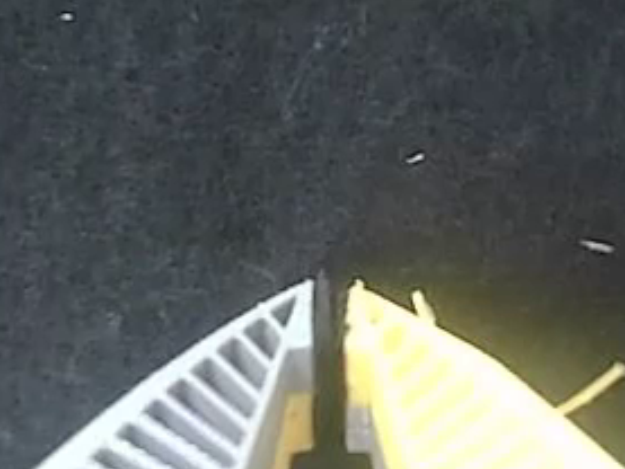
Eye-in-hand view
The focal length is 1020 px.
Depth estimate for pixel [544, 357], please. 12.5 cm
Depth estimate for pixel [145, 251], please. 12.8 cm
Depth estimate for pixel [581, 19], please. 12.3 cm
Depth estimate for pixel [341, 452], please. 12.7 cm
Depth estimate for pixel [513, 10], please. 12.4 cm
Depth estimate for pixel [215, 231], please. 12.7 cm
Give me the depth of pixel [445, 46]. 12.4 cm
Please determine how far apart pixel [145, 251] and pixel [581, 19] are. 6.1 cm
